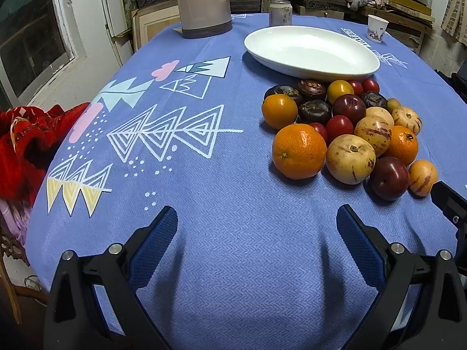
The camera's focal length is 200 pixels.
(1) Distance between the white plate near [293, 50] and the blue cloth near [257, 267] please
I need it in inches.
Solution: Approximately 15.0 in.
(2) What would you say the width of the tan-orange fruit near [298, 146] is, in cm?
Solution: Approximately 4.5 cm.
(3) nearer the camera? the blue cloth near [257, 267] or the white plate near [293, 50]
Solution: The blue cloth.
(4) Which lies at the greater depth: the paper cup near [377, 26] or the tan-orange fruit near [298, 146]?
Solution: The paper cup.
